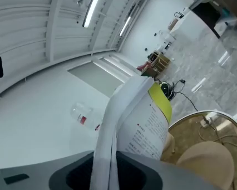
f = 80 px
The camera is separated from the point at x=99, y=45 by 3977 mm.
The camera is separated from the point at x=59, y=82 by 1687 mm.
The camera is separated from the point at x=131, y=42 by 5668 mm.
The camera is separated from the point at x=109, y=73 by 3502 mm.
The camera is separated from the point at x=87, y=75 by 2630 mm.
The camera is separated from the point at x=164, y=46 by 5193 mm.
